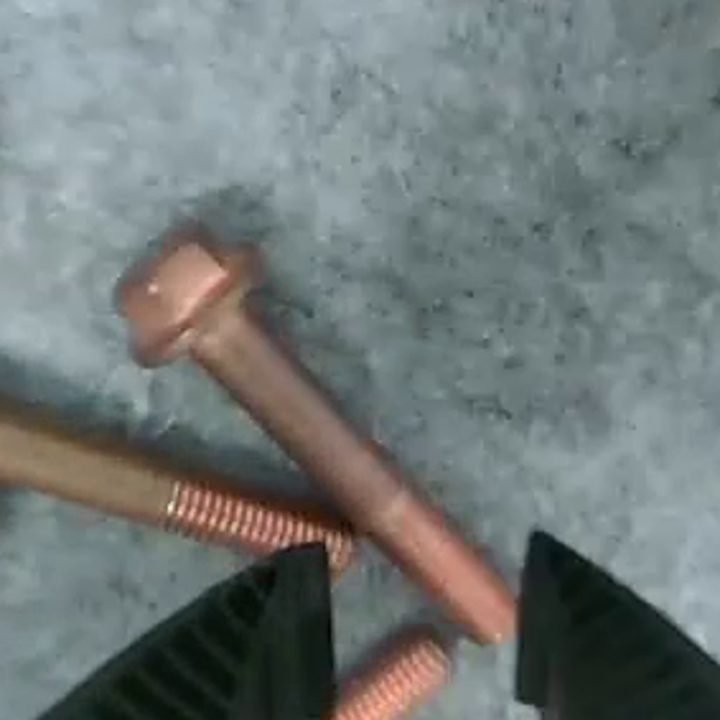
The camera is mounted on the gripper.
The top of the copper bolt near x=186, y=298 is 1.5 centimetres above the work surface.
